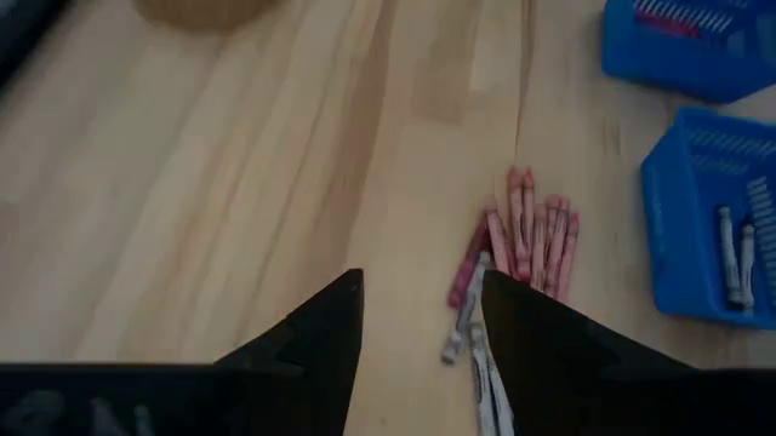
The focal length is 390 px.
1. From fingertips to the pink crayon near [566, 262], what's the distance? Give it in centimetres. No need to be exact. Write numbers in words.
twenty-one centimetres
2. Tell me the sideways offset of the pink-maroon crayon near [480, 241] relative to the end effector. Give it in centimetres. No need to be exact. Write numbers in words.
right by five centimetres
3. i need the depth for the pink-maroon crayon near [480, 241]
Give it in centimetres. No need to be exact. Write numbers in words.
twenty-eight centimetres
